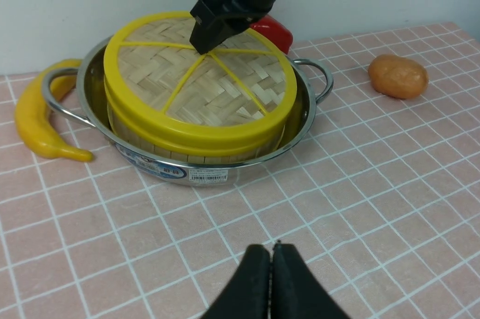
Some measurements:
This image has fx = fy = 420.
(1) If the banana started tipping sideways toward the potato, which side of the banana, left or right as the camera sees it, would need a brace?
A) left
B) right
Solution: B
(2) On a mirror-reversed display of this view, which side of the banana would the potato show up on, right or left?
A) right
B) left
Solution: B
